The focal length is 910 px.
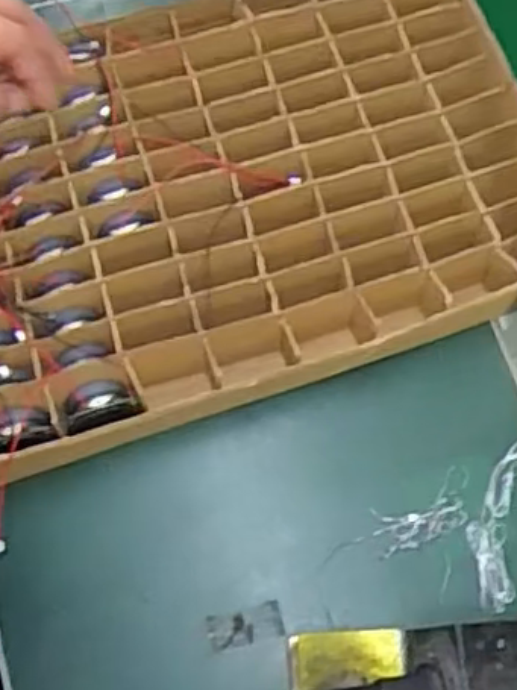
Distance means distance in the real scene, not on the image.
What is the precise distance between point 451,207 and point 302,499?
23.3 cm

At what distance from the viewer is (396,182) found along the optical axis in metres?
0.652

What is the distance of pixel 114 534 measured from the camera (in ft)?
2.054

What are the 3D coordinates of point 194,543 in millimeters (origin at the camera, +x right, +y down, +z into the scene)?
(-44, 136, 625)

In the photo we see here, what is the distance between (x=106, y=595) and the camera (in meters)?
0.611

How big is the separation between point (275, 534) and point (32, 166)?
0.309 metres

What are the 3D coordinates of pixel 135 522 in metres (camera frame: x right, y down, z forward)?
(-0.085, 0.123, 0.631)

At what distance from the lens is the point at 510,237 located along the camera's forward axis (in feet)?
2.086

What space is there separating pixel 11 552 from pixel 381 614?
0.822ft

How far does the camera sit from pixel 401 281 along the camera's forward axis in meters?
0.633

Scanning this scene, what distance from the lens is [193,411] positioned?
610mm

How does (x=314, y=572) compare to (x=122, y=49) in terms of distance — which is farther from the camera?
(x=122, y=49)

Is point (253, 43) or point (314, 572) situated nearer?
point (314, 572)

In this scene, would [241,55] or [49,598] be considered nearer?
[49,598]

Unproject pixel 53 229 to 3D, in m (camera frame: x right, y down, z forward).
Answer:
(-0.141, -0.080, 0.636)

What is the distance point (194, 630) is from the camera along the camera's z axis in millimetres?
605

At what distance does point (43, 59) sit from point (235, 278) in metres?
0.202

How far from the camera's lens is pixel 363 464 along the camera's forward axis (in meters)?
0.637

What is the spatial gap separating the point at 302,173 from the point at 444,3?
0.185 metres

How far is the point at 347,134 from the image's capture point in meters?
0.664

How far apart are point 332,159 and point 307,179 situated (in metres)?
0.024
